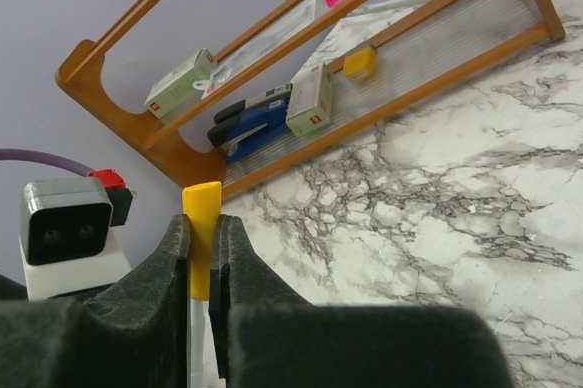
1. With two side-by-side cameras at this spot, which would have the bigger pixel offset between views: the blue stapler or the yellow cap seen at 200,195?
the yellow cap
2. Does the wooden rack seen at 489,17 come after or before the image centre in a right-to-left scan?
before
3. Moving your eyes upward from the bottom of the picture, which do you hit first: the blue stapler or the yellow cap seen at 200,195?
the yellow cap
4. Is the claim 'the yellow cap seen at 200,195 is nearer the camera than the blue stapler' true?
yes
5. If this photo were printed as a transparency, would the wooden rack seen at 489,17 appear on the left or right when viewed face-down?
left
